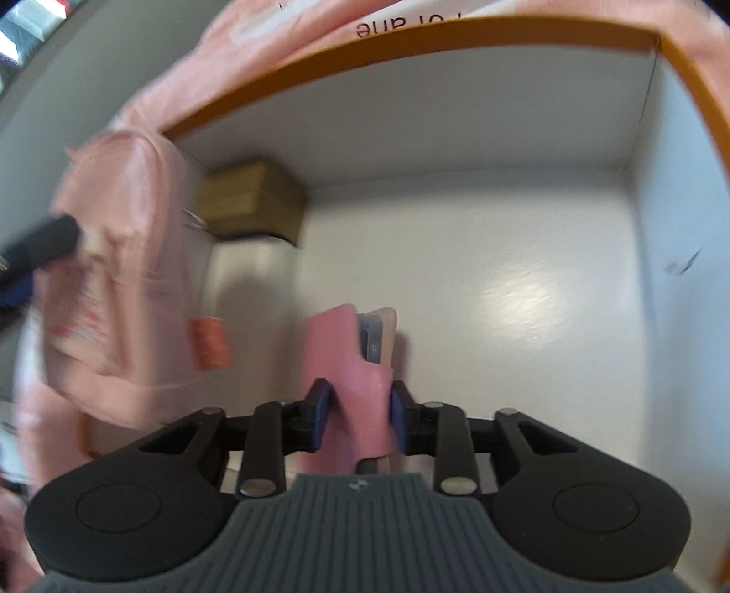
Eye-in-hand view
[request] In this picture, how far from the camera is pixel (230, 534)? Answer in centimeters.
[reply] 4.2 cm from the camera.
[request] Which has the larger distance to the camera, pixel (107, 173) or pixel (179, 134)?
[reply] That would be pixel (179, 134).
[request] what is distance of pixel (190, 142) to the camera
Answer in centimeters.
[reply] Roughly 18.4 cm from the viewpoint.
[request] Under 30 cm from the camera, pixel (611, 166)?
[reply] yes
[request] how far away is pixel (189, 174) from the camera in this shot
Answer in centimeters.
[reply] 20.3 cm from the camera.
